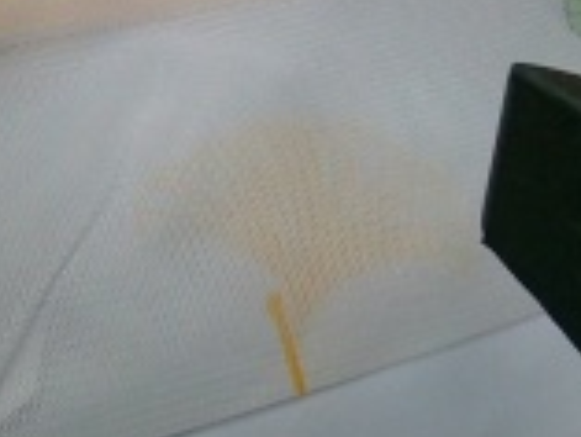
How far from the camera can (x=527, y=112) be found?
0.332ft

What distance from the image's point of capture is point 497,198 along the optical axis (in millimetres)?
112

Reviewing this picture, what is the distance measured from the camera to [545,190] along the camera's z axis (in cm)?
10.0

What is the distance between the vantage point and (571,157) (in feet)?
0.309

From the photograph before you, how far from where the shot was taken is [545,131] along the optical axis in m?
0.098

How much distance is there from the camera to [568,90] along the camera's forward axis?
9.7 centimetres

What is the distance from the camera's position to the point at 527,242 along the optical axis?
0.106 metres
